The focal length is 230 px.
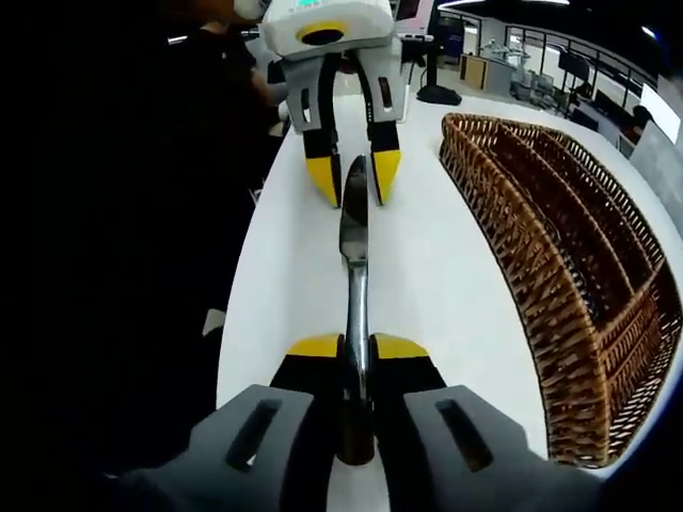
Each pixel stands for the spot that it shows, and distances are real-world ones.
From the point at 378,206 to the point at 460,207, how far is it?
0.249 feet

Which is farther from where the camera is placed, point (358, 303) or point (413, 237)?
point (413, 237)

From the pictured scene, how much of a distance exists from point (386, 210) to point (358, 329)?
10.7cm

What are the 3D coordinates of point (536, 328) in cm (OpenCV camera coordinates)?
(11.6, 5.7, 9.9)

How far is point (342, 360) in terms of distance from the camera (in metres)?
0.087

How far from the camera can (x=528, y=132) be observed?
0.711 ft

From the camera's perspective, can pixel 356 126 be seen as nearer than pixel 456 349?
No

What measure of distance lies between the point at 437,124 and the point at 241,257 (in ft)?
1.105

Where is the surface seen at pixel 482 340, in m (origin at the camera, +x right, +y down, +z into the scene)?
(0.080, 0.064, 0.112)

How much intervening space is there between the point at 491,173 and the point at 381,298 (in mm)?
122

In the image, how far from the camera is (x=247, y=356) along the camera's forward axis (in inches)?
4.69

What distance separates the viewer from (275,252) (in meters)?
0.174

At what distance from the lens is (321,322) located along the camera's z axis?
0.133m

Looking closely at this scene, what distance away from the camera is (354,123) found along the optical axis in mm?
331

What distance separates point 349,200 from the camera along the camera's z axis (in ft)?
0.544

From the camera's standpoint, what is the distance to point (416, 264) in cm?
15.5

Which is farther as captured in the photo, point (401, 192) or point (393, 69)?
point (401, 192)
